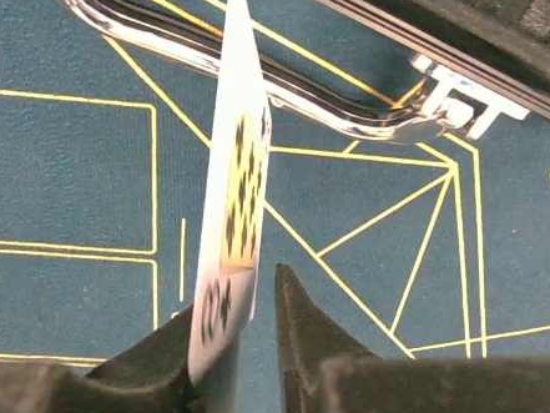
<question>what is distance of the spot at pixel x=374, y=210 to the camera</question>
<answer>approx. 17.9 centimetres</answer>
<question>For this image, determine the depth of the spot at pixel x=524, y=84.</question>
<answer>approx. 11.9 centimetres</answer>
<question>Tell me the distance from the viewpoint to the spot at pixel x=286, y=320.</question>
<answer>approx. 9.7 centimetres</answer>
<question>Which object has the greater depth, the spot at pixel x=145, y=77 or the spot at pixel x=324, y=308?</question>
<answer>the spot at pixel x=324, y=308</answer>
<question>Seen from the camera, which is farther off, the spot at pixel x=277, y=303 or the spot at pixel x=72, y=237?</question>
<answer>the spot at pixel x=72, y=237</answer>
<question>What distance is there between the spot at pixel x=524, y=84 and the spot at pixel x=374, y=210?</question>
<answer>approx. 7.2 centimetres</answer>
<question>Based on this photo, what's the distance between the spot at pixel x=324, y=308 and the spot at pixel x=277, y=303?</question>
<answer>approx. 9.8 centimetres</answer>
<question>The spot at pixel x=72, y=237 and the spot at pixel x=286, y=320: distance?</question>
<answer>approx. 11.3 centimetres</answer>
